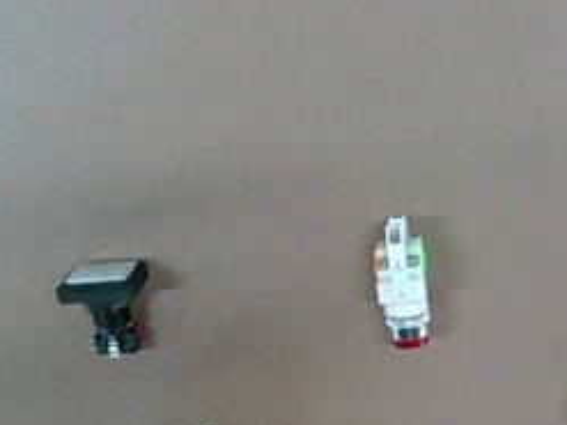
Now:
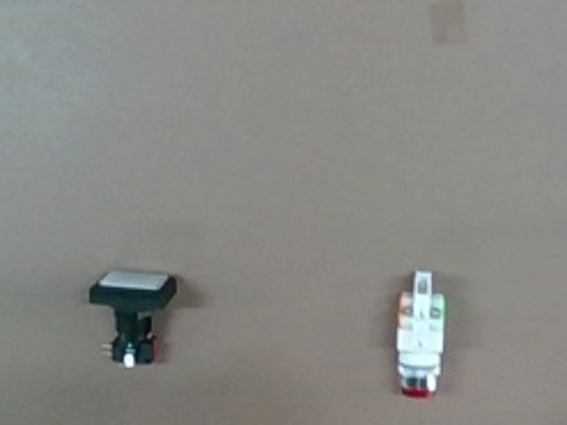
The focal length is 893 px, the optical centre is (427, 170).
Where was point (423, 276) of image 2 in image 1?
[396, 224]
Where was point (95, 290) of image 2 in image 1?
[63, 290]
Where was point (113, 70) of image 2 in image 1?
[35, 57]
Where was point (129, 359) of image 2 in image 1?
[114, 350]
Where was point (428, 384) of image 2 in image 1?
[419, 332]
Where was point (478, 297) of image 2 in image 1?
[459, 233]
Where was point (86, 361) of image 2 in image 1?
[71, 357]
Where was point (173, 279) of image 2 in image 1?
[142, 263]
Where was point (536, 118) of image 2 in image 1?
[490, 34]
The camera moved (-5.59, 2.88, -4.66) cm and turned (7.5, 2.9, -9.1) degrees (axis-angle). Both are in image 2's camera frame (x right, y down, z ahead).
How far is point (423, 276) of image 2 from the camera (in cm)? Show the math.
Match in image 1: (396, 224)
Lens distortion: small
With the camera's turn undone = (396, 224) rotated by (-7.5, -2.9, 9.1) degrees = (332, 333)
Disparity in x = 332 - 423 = -91 px
Pixels from centre = 332 - 427 = -95 px
Depth = (focal length * move right - pixels from centre * move ahead) / disparity = (893 * (-5.59) - (-95) * (-4.66)) / (-91) = (-4991.87 - 442.7) / (-91) = -5434.57 / (-91) = 59.7 cm
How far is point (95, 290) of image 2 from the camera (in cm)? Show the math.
Match in image 1: (63, 290)
Lens distortion: small
With the camera's turn undone = (63, 290) rotated by (-7.5, -2.9, 9.1) degrees = (-24, 349)
Disparity in x = -24 - 95 = -119 px
Pixels from centre = -24 - 427 = -451 px
Depth = (focal length * move right - pixels from centre * move ahead) / disparity = (893 * (-5.59) - (-451) * (-4.66)) / (-119) = (-4991.87 - 2101.66) / (-119) = -7093.53 / (-119) = 59.6 cm
